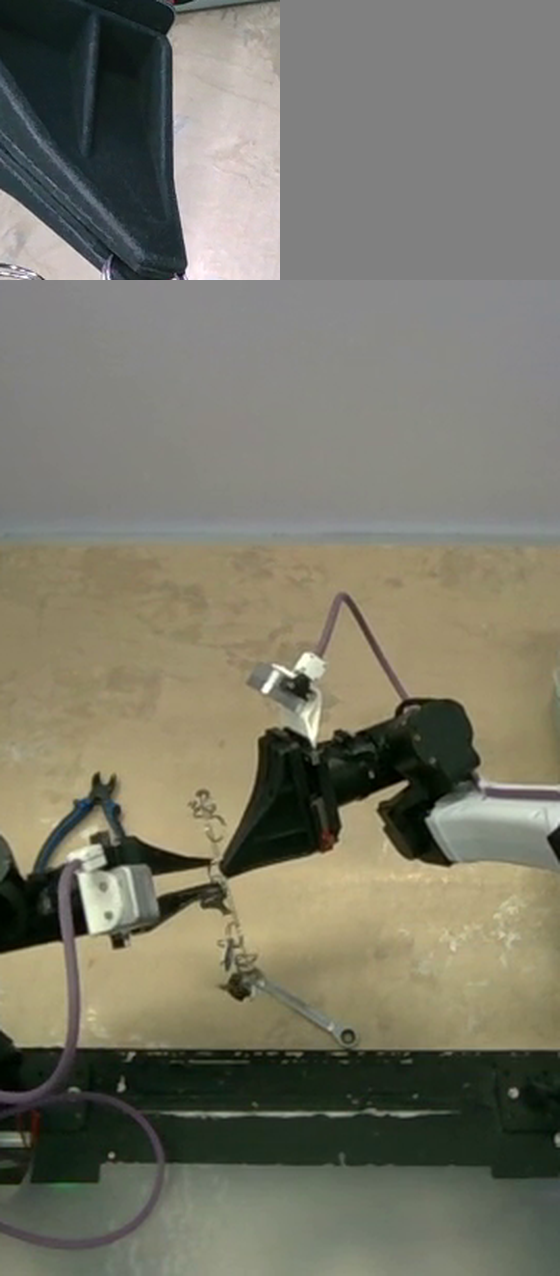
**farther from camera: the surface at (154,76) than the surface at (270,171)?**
no

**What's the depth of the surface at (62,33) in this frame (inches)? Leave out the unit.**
7.1

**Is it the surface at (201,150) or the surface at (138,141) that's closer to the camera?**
surface at (138,141)

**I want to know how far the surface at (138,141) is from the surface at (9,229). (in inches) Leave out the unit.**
14.4

